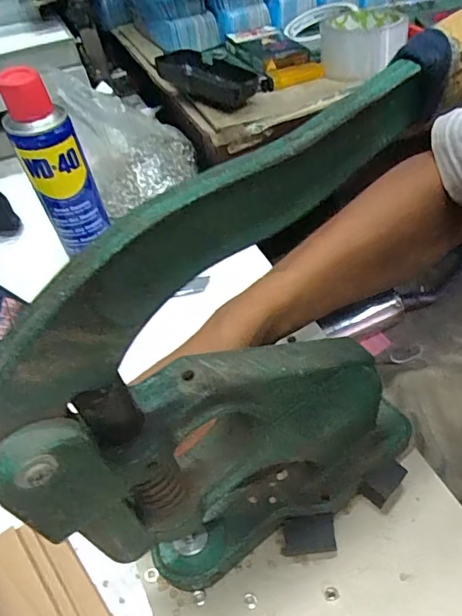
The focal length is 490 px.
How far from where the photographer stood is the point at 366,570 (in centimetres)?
28.5

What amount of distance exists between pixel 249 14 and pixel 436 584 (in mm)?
650

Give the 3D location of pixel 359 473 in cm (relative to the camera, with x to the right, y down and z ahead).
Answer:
(9.0, 11.5, 31.0)

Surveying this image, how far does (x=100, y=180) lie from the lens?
1.882 feet

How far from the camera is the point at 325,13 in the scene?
66.1cm

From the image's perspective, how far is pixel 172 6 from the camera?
62.3cm

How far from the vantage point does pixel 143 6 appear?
2.098ft

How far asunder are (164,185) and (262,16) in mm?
267

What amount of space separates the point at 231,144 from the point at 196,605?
0.416 metres

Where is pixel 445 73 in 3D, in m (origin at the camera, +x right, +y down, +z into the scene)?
(0.081, -0.083, 0.182)

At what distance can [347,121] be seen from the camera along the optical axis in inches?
6.76

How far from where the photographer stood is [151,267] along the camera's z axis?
0.156 m

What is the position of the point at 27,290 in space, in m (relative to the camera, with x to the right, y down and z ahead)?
(-0.211, -0.008, 0.573)

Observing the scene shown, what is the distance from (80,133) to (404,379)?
0.408 meters

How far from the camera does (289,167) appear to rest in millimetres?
166

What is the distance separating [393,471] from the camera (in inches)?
12.12
